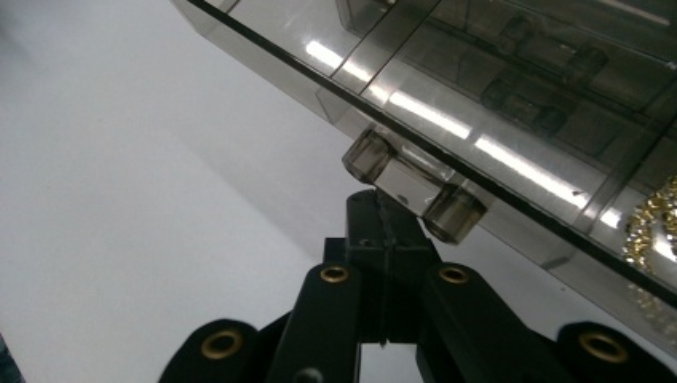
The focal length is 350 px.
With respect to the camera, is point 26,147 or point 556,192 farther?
point 26,147

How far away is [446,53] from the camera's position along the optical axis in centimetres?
16.5

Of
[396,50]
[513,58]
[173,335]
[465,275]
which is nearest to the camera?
[465,275]

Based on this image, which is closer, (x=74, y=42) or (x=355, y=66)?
(x=355, y=66)

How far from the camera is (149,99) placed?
23.2 cm

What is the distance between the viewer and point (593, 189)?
14.7cm

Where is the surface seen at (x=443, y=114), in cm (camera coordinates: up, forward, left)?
(3.9, 17.7, -5.4)

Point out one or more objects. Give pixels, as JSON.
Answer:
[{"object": "small clear plastic handle", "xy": [403, 187]}]

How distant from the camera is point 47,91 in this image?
10.24 inches

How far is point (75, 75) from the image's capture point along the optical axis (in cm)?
25.9

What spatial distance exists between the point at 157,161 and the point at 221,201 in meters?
0.056

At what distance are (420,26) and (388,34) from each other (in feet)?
0.087

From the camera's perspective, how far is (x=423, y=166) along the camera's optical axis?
0.230 feet

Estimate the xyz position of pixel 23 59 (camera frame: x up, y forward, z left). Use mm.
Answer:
(108, 282, 257)

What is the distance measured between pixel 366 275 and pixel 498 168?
112 millimetres

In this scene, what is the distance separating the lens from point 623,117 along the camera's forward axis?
0.407 ft

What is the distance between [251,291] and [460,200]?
0.129m

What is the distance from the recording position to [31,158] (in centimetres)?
23.8
